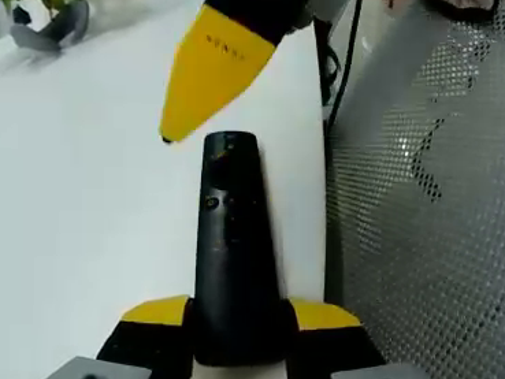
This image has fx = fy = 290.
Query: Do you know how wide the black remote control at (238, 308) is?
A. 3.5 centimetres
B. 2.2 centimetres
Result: A. 3.5 centimetres
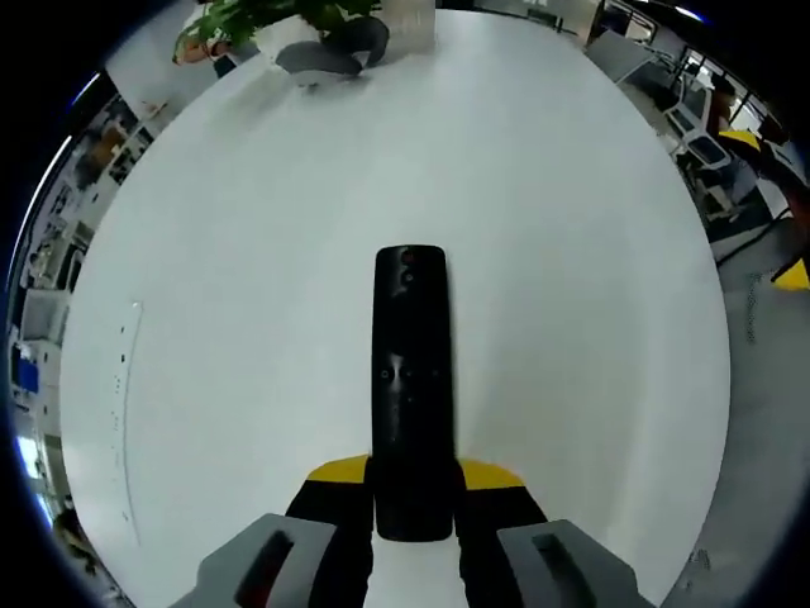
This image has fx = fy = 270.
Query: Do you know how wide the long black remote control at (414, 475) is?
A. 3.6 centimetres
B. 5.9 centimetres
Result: A. 3.6 centimetres
